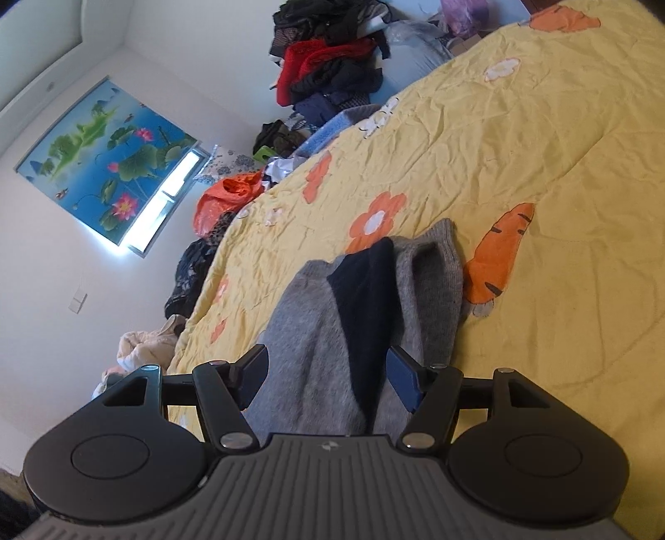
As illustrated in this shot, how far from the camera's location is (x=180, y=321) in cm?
96.6

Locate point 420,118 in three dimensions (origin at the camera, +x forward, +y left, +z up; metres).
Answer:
(0.409, -0.138, 0.241)

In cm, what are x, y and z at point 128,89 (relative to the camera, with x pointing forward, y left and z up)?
(206.5, 189.5, 179.6)

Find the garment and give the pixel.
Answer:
(323, 332)

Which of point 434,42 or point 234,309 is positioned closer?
point 234,309

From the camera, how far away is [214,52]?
206.6cm

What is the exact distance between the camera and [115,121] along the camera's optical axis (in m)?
1.985

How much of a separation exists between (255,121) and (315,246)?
2.796m

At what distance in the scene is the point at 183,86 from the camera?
7.944 ft

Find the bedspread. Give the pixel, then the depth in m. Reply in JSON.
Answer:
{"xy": [519, 145], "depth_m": 0.224}

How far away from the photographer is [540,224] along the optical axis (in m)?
0.175

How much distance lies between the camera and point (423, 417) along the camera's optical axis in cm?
6.5

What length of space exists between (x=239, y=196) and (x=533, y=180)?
1.034 metres

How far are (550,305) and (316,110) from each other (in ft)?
5.514

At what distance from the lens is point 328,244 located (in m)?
0.438

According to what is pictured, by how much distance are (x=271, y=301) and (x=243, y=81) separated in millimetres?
2656

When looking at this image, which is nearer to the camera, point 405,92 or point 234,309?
point 405,92

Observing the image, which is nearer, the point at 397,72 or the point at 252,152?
the point at 397,72

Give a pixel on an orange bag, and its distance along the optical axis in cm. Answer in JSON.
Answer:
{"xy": [224, 199], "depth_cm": 111.5}

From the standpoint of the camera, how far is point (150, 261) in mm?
2110
